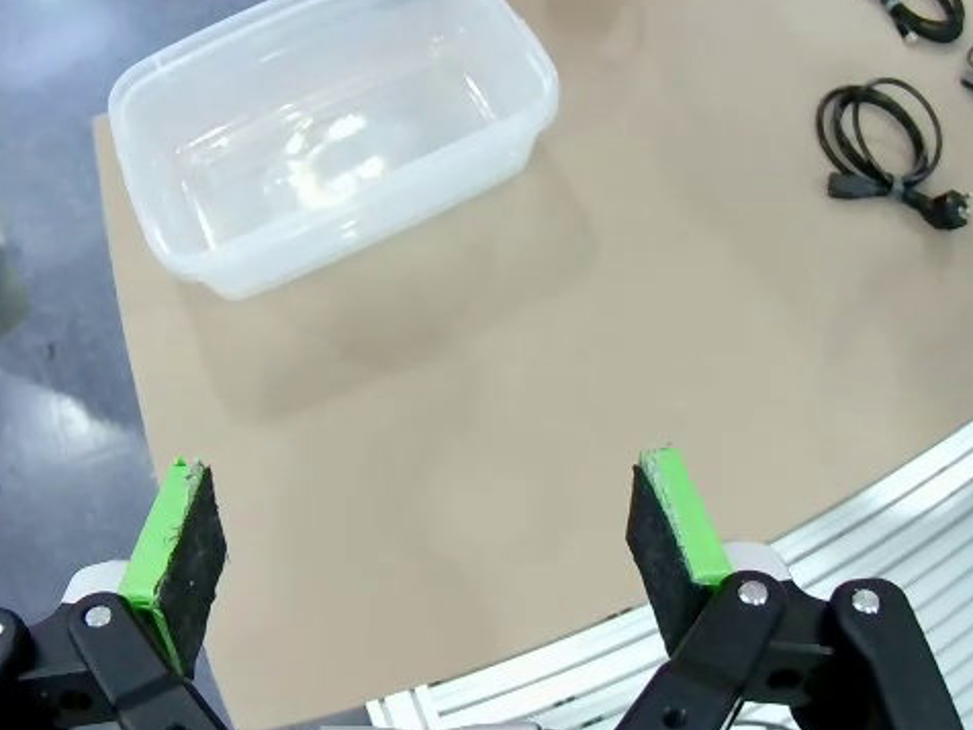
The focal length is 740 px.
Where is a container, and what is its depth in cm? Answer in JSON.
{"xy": [360, 103], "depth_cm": 67.0}
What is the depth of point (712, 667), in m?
0.079
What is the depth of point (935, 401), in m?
0.534
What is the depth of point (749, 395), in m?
0.553
